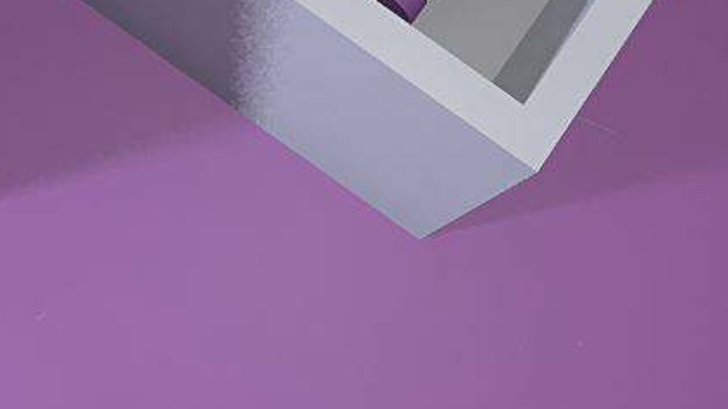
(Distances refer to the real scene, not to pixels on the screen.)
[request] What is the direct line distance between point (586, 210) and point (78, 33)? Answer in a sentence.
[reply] It comes to 245 millimetres.
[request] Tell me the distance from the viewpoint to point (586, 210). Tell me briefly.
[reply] 461 millimetres or so.
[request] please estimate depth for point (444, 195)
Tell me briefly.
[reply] About 360 millimetres from the camera.
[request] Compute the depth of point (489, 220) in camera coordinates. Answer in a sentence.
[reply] I'd estimate 454 millimetres.
